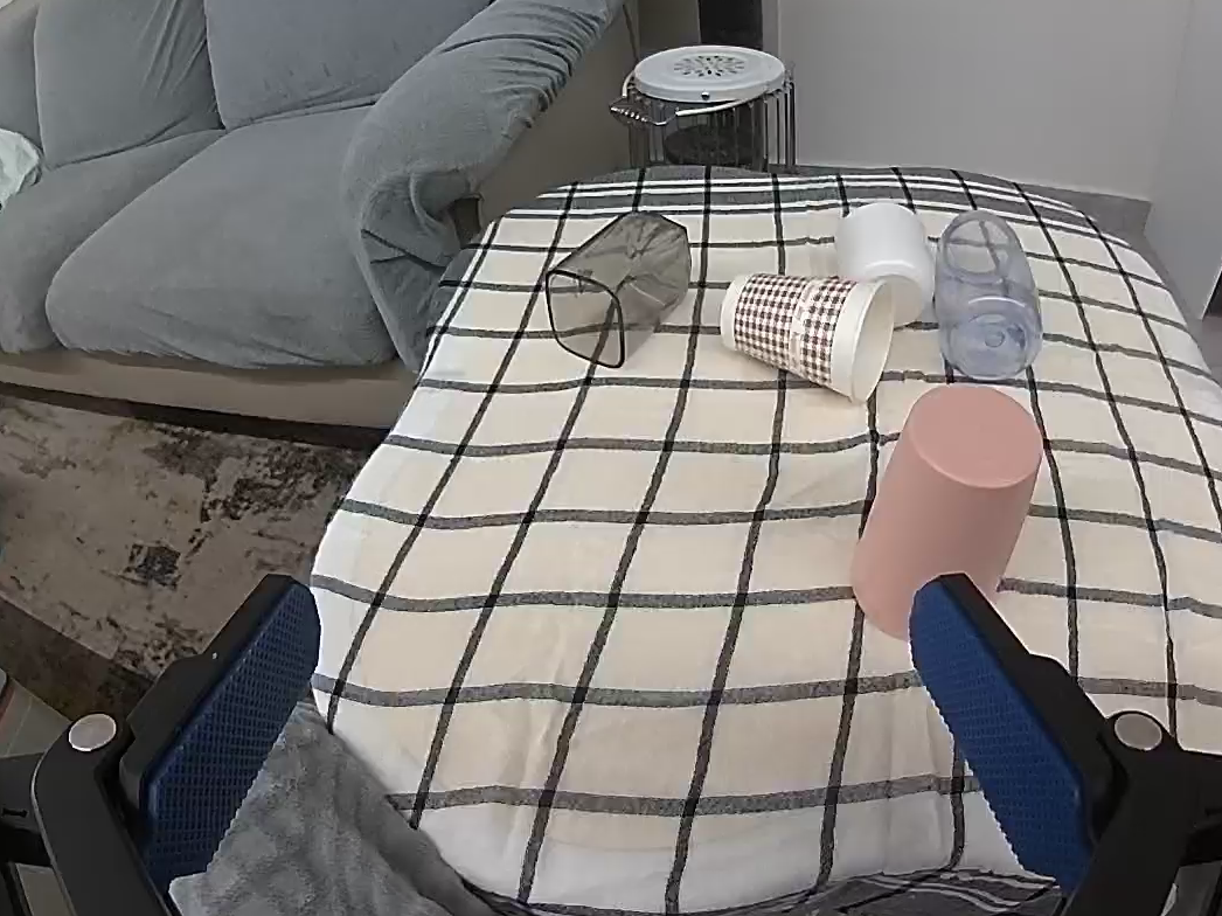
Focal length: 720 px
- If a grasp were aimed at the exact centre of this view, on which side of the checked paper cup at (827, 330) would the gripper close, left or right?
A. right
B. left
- B
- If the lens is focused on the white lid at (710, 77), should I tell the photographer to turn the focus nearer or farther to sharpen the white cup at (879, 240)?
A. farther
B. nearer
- B
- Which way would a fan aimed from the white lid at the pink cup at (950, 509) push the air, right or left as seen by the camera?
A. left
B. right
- B
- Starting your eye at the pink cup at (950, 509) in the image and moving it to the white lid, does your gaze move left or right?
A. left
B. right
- A
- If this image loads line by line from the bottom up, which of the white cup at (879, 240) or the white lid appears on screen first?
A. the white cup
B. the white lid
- A
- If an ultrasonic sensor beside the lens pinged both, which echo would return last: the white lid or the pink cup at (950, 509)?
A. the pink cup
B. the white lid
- B
